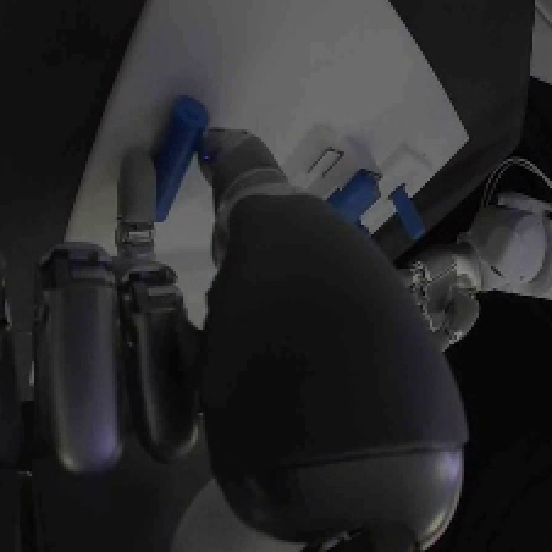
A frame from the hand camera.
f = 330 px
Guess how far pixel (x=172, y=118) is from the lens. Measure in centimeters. It's about 11.6 cm away.
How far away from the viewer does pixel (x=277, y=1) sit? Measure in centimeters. It's about 10.5 cm away.
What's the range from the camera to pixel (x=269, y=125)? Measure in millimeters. 158 mm, roughly.
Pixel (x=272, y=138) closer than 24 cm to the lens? yes
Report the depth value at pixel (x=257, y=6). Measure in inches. 4.1 in from the camera.
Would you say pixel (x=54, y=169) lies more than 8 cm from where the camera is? yes
